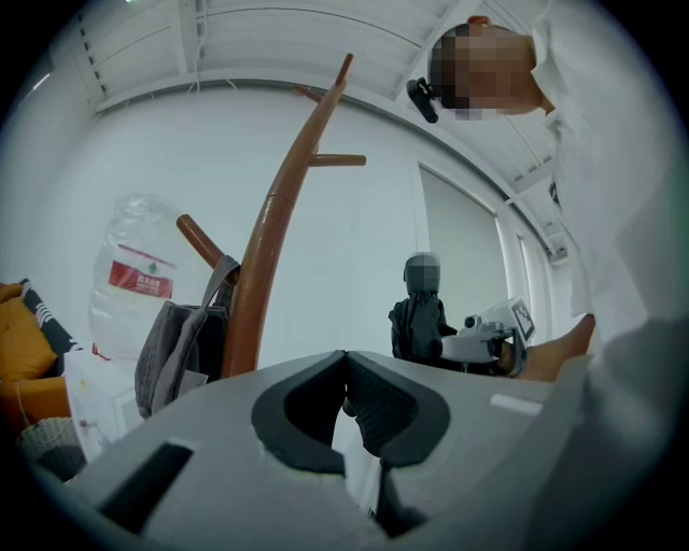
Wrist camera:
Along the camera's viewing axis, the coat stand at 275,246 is 14.3 centimetres out.
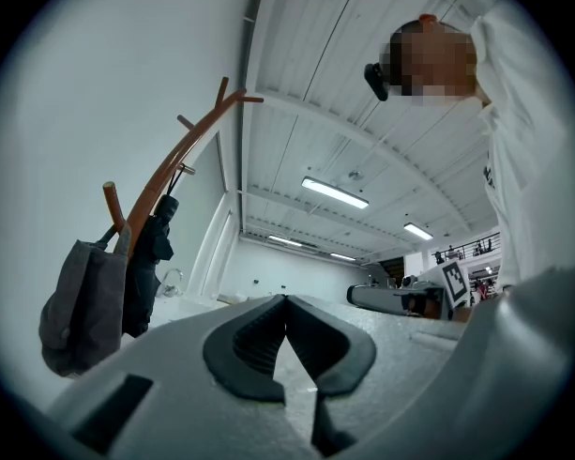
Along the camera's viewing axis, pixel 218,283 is 319.4 centimetres out.
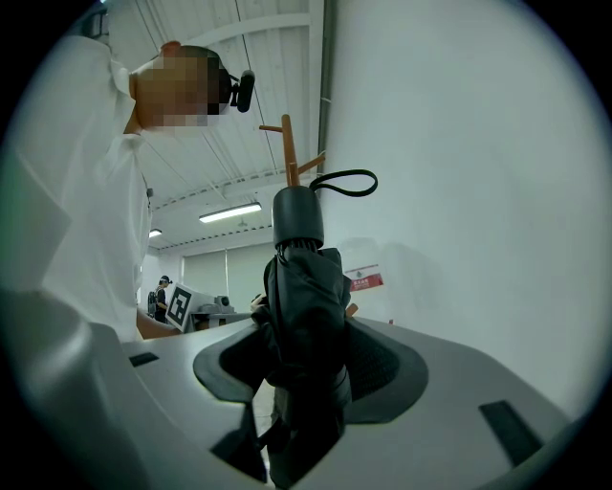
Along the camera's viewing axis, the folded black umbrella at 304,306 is 8.8 centimetres out.
